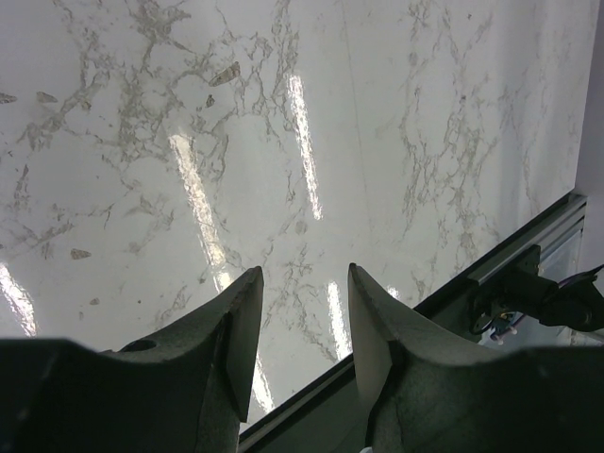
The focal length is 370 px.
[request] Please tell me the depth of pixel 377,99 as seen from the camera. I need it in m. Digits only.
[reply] 0.34
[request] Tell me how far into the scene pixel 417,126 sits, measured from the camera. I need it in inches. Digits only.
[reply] 15
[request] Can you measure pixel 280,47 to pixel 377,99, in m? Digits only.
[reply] 0.11
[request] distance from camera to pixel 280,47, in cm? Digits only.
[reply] 27
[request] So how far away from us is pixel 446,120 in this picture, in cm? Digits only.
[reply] 40
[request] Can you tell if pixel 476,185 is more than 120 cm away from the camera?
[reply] No
